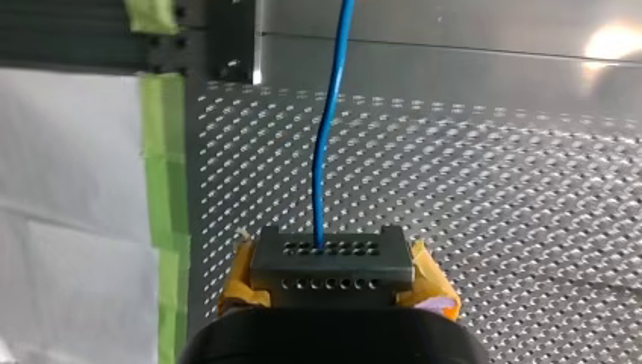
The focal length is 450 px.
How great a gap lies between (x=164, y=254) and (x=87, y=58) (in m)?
0.247

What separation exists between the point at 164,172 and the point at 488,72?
0.373 meters

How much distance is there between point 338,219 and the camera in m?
0.524

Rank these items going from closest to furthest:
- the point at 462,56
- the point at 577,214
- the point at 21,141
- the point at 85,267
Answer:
the point at 462,56
the point at 577,214
the point at 21,141
the point at 85,267

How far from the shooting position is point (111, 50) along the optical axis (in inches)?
19.90

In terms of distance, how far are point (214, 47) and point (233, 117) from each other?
0.244 feet

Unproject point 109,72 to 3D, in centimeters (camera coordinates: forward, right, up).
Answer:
(51.2, -23.8, 13.7)

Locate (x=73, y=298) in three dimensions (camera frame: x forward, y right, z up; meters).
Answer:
(0.652, -0.355, -0.146)

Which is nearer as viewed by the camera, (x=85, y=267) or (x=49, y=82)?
(x=49, y=82)

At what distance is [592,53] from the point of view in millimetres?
417

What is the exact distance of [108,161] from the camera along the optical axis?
551mm

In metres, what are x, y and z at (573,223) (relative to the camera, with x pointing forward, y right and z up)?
(0.475, 0.259, -0.030)

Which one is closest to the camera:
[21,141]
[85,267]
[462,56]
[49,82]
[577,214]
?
[462,56]

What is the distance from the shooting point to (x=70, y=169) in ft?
1.864

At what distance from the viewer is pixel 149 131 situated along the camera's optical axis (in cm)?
52.6

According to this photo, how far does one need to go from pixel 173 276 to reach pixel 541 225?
1.458 ft

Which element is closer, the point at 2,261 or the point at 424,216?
the point at 424,216

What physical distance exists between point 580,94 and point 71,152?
22.25 inches

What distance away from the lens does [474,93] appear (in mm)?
448

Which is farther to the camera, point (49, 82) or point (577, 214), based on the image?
point (49, 82)

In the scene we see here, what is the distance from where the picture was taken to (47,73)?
20.76 inches

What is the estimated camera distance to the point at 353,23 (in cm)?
44.4

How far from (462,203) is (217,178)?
278 mm
